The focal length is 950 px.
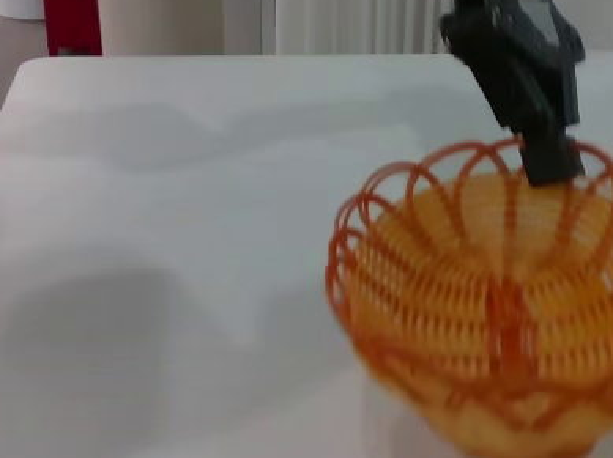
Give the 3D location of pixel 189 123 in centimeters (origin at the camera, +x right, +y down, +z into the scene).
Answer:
(-8.2, -7.5, 68.4)

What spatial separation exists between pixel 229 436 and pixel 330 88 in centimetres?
44.0

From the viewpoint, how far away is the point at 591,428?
1.063 feet

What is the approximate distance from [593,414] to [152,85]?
0.523 m

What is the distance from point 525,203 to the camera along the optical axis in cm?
42.1

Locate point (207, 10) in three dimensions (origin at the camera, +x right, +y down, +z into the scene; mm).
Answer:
(-261, -581, 2561)

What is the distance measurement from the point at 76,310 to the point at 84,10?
101.92 inches

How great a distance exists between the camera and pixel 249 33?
2.476 meters

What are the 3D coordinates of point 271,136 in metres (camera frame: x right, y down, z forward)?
(-0.024, -0.065, 0.667)

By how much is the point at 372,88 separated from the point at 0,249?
354mm

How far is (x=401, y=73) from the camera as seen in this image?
80.4 cm

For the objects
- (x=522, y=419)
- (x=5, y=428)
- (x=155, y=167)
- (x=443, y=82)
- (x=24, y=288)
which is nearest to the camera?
(x=522, y=419)

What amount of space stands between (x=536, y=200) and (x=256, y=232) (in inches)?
6.81

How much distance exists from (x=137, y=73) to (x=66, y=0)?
2.229 meters

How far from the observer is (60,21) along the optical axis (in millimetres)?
2908

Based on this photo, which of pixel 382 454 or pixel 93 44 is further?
pixel 93 44

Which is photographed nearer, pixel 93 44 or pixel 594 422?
pixel 594 422

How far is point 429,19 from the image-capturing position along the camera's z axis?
5.702 ft

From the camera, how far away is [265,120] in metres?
0.694

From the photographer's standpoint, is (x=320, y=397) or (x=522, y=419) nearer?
(x=522, y=419)

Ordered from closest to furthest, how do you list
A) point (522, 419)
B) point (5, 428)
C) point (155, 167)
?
point (522, 419)
point (5, 428)
point (155, 167)

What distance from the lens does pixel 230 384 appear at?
1.326 ft

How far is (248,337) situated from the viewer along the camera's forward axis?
0.435 meters
